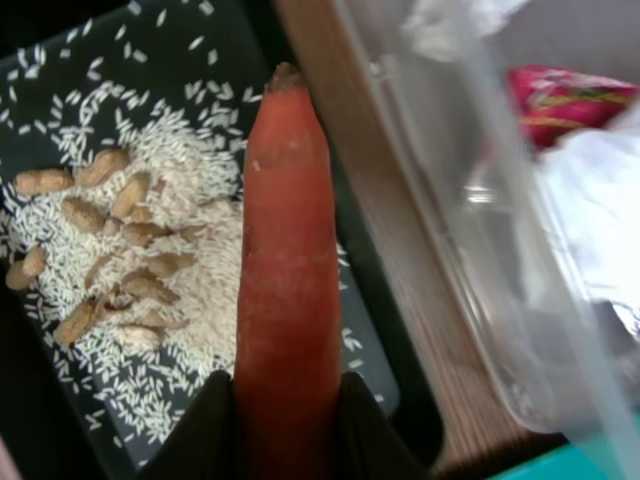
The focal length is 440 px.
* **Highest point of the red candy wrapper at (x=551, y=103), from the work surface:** 0.044 meters
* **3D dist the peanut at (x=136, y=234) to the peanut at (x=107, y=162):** 0.037 meters
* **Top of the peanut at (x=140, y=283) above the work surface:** 0.016 meters
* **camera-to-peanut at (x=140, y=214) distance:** 0.211 meters
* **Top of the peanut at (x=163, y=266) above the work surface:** 0.016 meters
